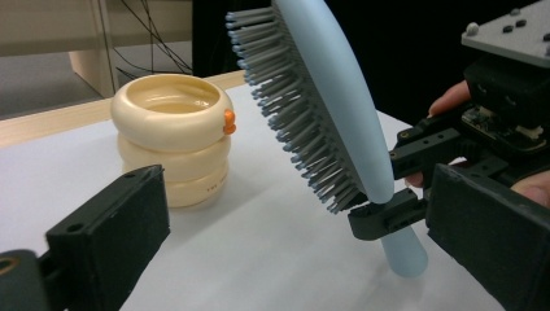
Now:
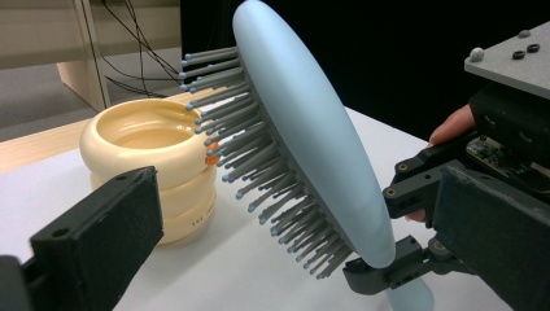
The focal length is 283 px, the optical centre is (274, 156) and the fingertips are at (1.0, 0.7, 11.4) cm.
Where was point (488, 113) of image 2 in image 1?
[480, 81]
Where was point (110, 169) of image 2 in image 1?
[139, 130]
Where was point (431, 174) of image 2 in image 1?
[429, 140]
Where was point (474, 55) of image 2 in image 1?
[469, 29]
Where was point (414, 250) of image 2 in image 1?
[410, 199]
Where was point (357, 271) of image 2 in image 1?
[360, 215]
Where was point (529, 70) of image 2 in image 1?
[516, 41]
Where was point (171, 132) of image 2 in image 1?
[191, 106]
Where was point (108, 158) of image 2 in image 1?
[137, 121]
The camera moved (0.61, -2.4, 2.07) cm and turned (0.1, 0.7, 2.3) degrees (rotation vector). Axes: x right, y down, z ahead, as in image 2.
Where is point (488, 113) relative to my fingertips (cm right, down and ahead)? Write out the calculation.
In image 1: (480, 81)
Lens distortion: small
Without the rotation = (480, 81) rotated by (-0.1, -0.7, -2.3) degrees = (472, 74)
Shift in y = 74 − 113 = -39 px
Pixels from centre = 74 − 156 = -82 px
Depth = (focal length × move down − pixels from centre × move ahead) ÷ shift = (283 × (-2.4) − (-82) × 2.07) ÷ (-39) = (-679.2 − (-169.74)) ÷ (-39) = -509.46 ÷ (-39) = 13.1 cm
Right of the camera = (x − centre x) × depth ÷ focal length = (488 − 274) × 13.1 ÷ 283 = 9.9 cm
Down from the camera = (y − centre y) × depth ÷ focal length = (113 − 156) × 13.1 ÷ 283 = -2.0 cm
Offset = (right, down, depth) − fingertips = (9.9, -2.0, 13.1) − (1.0, 0.7, 11.4) = (8.9, -2.7, 1.7) cm
Would closing now pinch that exact spot? no
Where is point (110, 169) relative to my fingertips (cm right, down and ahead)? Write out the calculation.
In image 1: (139, 130)
Lens distortion: small
Without the rotation = (139, 130) rotated by (-0.1, -0.7, -2.3) degrees = (134, 136)
Shift in y = 136 − 169 = -33 px
Pixels from centre = 136 − 156 = -20 px
Depth = (focal length × move down − pixels from centre × move ahead) ÷ shift = (283 × (-2.4) − (-20) × 2.07) ÷ (-33) = (-679.2 − (-41.4)) ÷ (-33) = -637.8 ÷ (-33) = 19.3 cm
Right of the camera = (x − centre x) × depth ÷ focal length = (110 − 274) × 19.3 ÷ 283 = -11.2 cm
Down from the camera = (y − centre y) × depth ÷ focal length = (169 − 156) × 19.3 ÷ 283 = 0.9 cm
Offset = (right, down, depth) − fingertips = (-11.2, 0.9, 19.3) − (1.0, 0.7, 11.4) = (-12.2, 0.2, 7.9) cm
Would closing now pinch that exact spot? no
